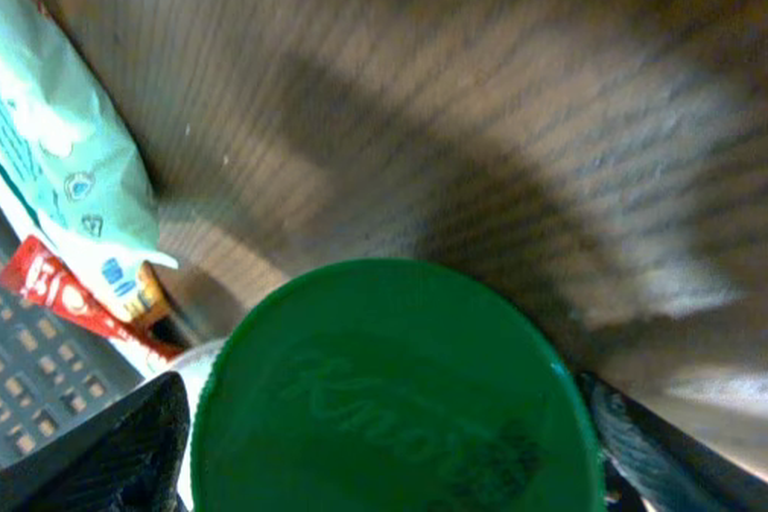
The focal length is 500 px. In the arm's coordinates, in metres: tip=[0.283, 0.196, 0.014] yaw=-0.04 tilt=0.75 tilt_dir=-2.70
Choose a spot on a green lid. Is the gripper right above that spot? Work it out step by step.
Green lid: pixel (390, 403)
Where the gripper would land: (456, 323)
Offset right in the image ≈ 0.006 m (measured in the arm's xy plane; from this camera angle, the point appears left of the landing spot)
Offset up in the image ≈ 0.017 m (measured in the arm's xy plane; from this camera angle, the point appears below the landing spot)
Image right, in the arm's axes = (cos(yaw), sin(yaw)) = (cos(-0.04), sin(-0.04)) = (0.999, -0.040)
Image up, in the arm's axes = (-sin(yaw), cos(yaw)) = (0.040, 0.999)
Move = offset right × image right + offset up × image up = 0.006 × (0.999, -0.040) + 0.017 × (0.040, 0.999) = (0.007, 0.017) m
Goal = tip + move = (0.283, 0.196) + (0.007, 0.017) = (0.290, 0.213) m
Length of the move = √(0.007² + 0.017²) = 0.018 m
Lined up (within 0.02 m)? 0.018 < 0.02, so yes
